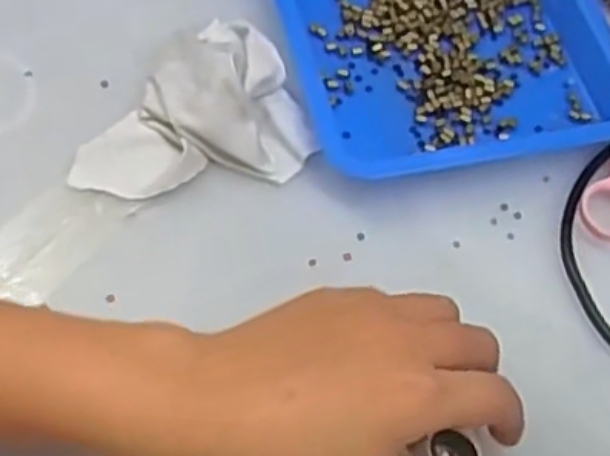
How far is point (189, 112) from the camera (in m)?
0.41
